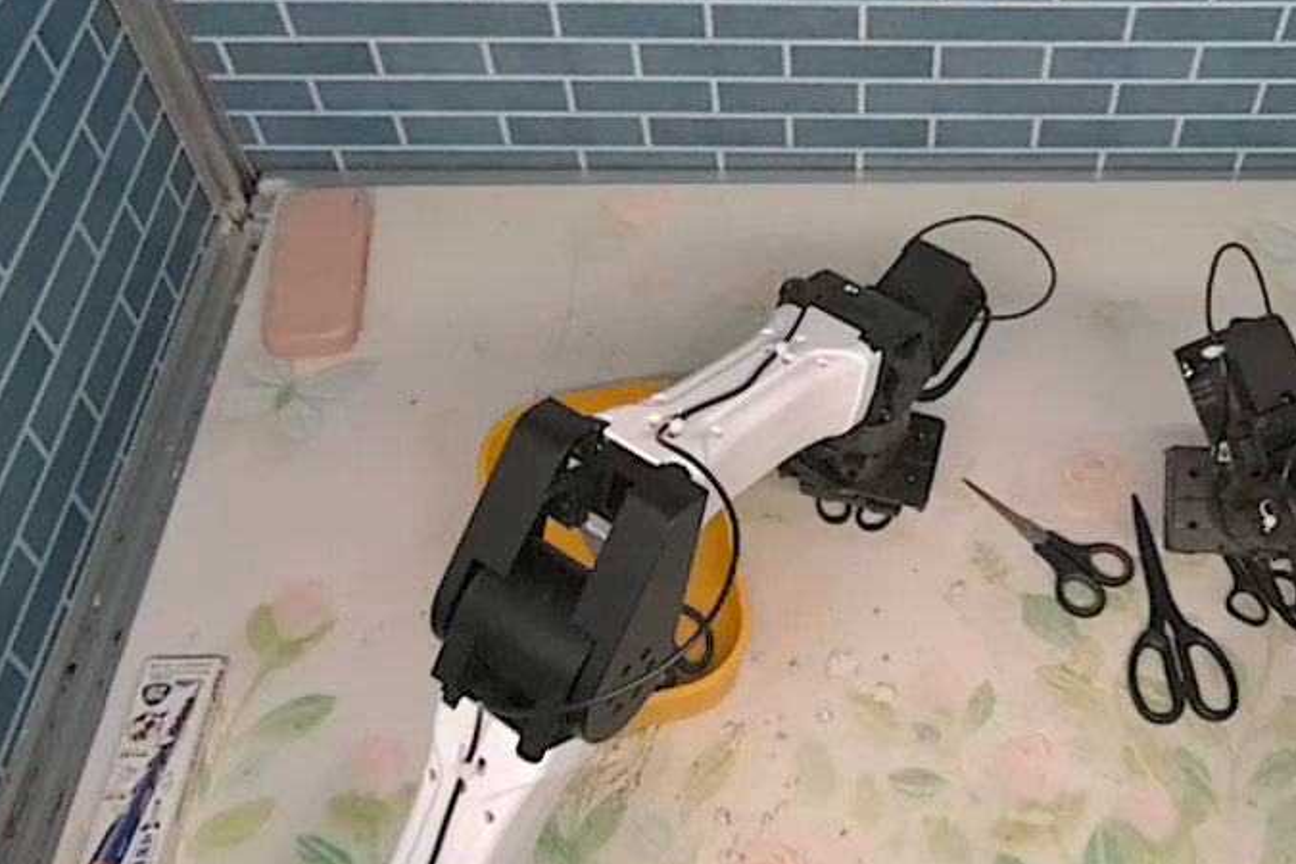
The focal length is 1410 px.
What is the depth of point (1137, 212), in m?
1.230
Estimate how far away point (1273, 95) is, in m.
1.208
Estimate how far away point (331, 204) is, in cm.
120.5
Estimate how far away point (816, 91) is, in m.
1.196
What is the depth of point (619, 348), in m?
1.124
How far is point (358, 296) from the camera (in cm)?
114.2
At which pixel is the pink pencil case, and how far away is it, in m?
(315, 275), 1.136 m
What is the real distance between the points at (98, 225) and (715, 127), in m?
0.486
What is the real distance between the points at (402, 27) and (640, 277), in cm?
27.8
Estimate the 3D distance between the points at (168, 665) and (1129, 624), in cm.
64.4
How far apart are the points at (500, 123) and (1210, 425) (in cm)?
71.2
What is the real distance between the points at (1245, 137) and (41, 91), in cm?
94.8
